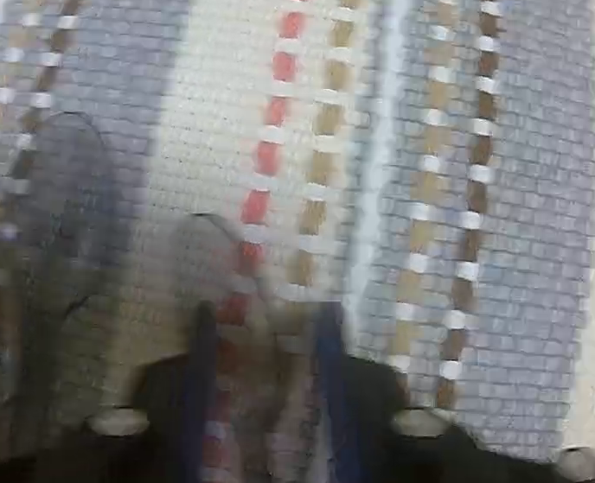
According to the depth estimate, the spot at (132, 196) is 5.3 inches from the camera.
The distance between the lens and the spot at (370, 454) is 3.1 inches.
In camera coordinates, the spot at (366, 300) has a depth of 5.2 inches.
